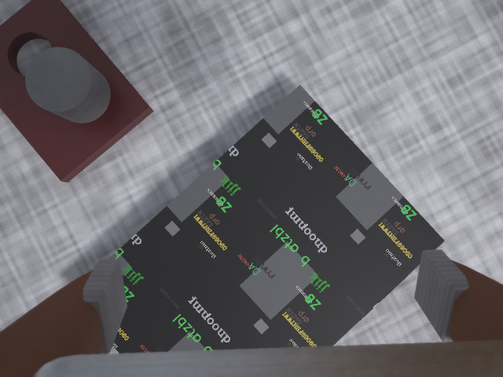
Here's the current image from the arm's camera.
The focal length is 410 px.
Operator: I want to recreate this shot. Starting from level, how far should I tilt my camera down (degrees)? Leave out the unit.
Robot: 88
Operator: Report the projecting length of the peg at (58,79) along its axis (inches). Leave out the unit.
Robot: 1.2
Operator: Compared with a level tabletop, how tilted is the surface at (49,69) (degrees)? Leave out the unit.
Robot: 0
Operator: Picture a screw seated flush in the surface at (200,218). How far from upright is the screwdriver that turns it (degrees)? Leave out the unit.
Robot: 0
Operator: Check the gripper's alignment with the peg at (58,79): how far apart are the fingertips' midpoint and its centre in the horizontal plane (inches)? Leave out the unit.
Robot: 5.4
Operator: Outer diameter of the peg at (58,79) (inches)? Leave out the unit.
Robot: 1.3
